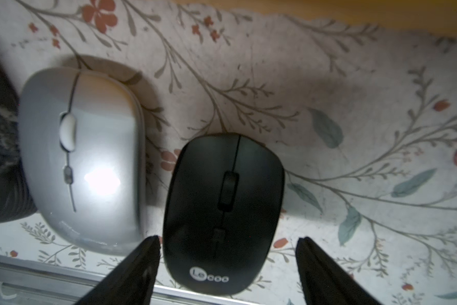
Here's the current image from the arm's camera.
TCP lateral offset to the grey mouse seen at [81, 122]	65mm to the left
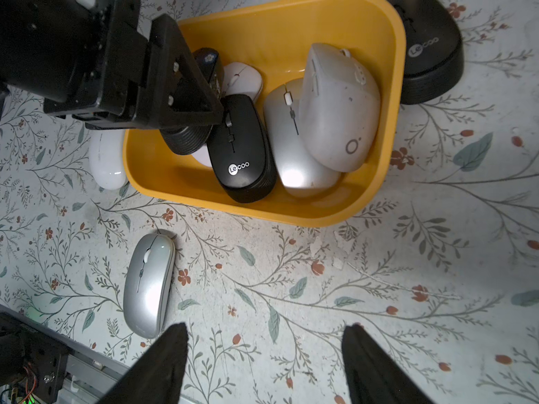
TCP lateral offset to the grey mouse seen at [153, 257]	134mm to the left
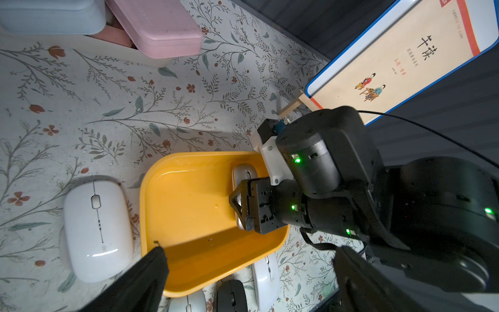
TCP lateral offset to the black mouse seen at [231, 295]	29mm to the left
